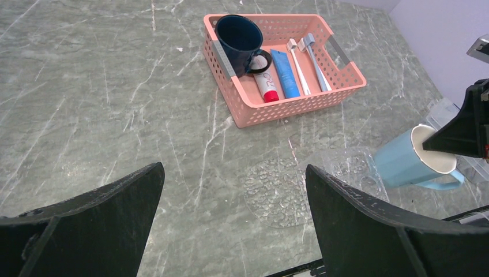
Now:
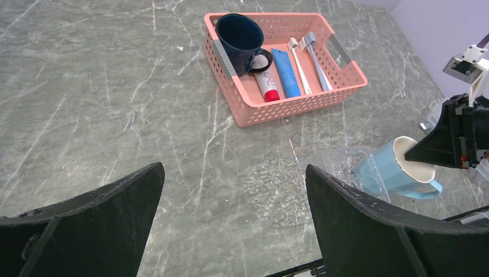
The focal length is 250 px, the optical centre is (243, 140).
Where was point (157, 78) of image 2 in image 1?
[156, 79]
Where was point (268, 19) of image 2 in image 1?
[267, 20]
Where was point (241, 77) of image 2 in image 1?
[240, 77]
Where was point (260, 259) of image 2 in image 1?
[260, 260]
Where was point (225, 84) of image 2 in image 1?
[225, 85]
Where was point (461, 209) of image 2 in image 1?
[460, 209]
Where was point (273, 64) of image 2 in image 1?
[272, 65]
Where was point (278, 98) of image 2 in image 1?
[277, 98]
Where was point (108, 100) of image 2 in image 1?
[107, 101]
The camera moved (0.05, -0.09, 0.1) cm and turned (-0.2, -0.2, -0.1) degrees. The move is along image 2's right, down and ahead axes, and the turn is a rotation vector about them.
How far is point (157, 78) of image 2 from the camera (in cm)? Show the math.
Match in image 1: (156, 79)
Lens distortion: small
Corrected for the turn = (156, 79) rotated by (0.2, 0.2, 0.1) degrees = (157, 78)
Parallax in x = 157 - 157 = 0 px, too small to triangulate
Depth by eye ≈ 45.1 cm
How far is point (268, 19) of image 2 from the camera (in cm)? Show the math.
Match in image 1: (267, 20)
Lens distortion: small
Corrected for the turn = (267, 20) rotated by (0.2, 0.2, 0.1) degrees = (268, 19)
Parallax in x = 268 - 268 = 0 px, too small to triangulate
Depth by eye ≈ 51.6 cm
